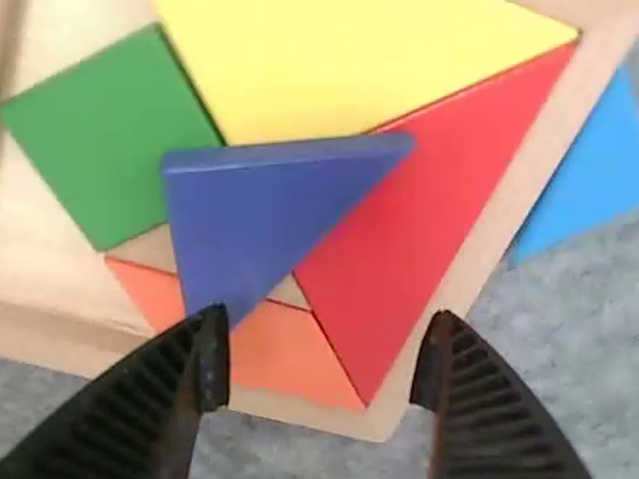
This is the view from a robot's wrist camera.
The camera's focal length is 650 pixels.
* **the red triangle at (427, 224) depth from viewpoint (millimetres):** 148
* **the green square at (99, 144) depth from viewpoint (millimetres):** 131
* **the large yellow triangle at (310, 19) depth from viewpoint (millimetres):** 123
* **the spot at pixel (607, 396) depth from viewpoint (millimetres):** 198
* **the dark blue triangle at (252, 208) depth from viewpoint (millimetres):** 133
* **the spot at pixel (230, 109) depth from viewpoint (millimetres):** 131
